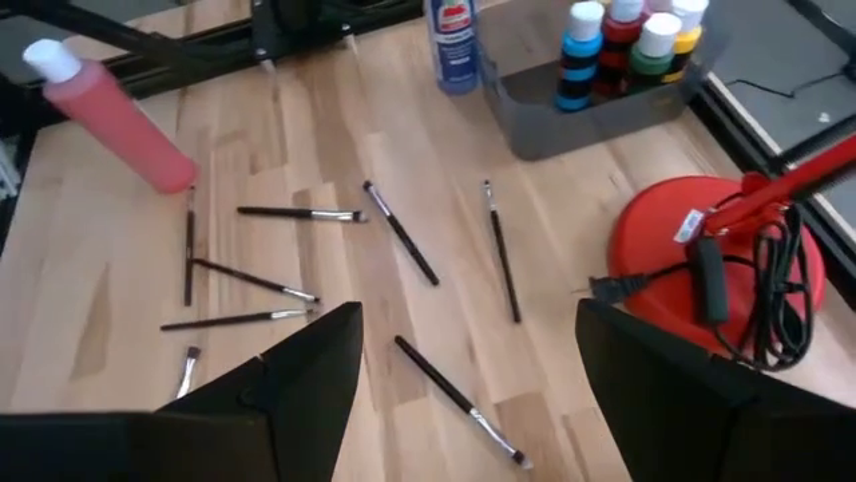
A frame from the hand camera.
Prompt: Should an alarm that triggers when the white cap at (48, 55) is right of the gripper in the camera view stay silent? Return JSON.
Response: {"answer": "yes"}

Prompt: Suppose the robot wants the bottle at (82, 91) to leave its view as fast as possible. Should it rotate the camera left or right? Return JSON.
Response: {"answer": "right"}

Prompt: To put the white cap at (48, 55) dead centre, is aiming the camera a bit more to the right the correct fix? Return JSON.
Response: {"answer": "no"}

